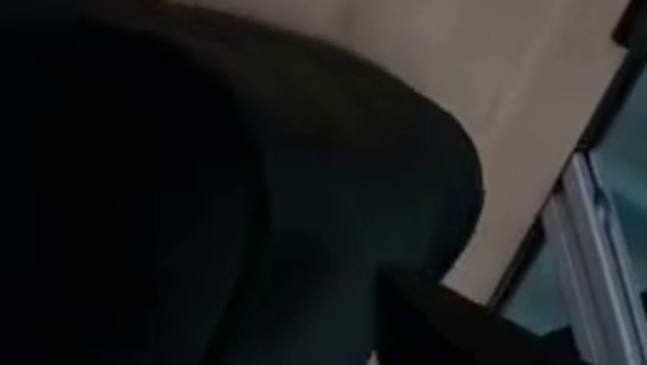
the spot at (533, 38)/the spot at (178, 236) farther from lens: spot at (533, 38)
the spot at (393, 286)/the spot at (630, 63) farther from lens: spot at (630, 63)
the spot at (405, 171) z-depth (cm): 16.3
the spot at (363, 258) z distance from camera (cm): 15.4
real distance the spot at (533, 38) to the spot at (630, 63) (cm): 5.9
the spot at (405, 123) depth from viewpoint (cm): 17.6
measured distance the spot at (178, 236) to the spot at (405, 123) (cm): 7.7
